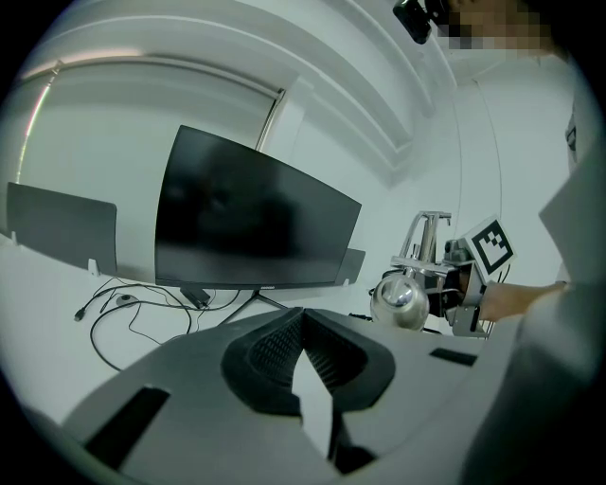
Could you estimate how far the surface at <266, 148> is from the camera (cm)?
Roughly 51.7cm.
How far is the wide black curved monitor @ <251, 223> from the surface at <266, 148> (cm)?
approx 38.7cm
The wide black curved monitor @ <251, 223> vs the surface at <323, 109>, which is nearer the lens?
the wide black curved monitor @ <251, 223>
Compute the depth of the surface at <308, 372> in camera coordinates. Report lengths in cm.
Its depth is about 26.2cm.
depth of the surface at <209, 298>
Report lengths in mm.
Around 388mm.
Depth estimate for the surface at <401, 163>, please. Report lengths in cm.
I'd say 94.0cm.
